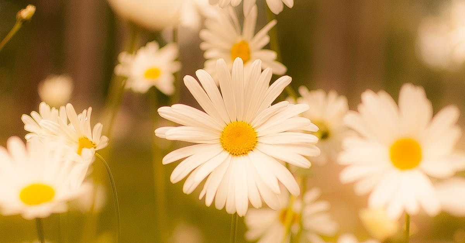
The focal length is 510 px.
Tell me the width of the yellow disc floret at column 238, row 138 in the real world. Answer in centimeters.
1.4 centimeters
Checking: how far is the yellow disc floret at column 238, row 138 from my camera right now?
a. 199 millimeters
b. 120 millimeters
a
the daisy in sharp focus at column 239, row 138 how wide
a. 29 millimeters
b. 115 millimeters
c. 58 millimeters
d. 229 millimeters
c
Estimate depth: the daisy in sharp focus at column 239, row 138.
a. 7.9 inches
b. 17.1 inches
a
